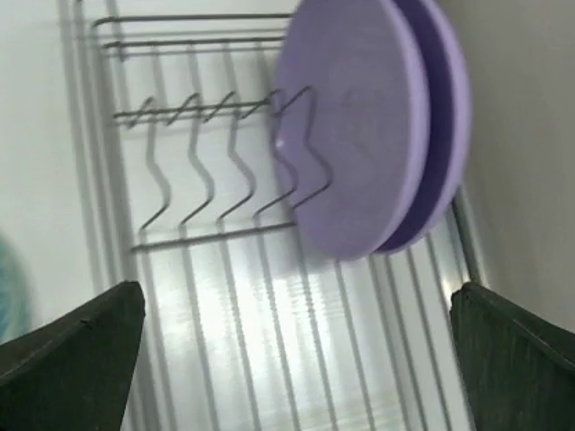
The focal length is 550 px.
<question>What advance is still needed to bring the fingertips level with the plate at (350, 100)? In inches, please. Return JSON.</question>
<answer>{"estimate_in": 9}</answer>
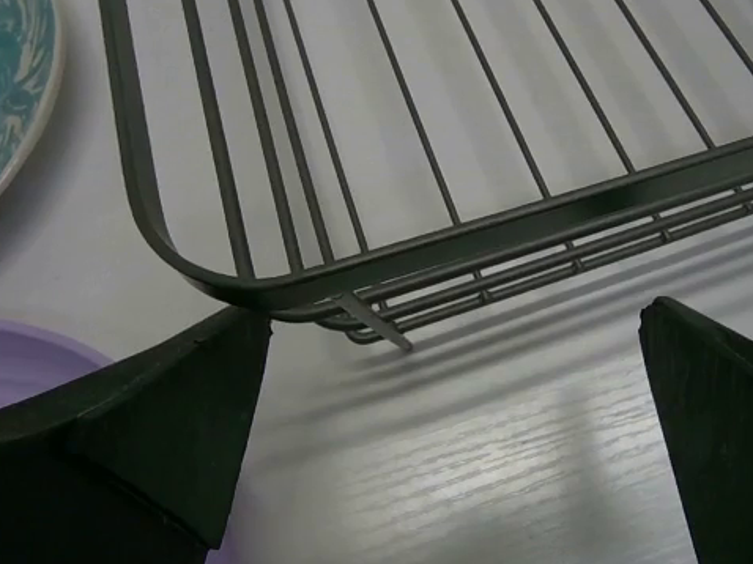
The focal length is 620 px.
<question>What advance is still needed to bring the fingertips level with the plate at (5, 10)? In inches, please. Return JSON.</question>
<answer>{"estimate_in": 5}</answer>
